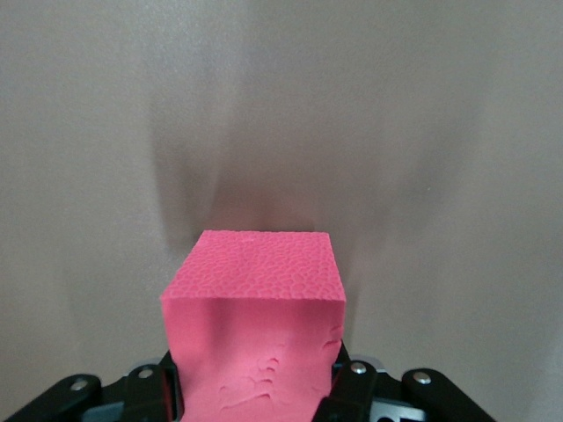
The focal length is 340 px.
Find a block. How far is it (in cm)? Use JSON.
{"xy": [255, 301], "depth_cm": 11.1}
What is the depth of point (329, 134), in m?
0.152
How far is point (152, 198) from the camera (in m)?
0.157
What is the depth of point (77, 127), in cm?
14.5
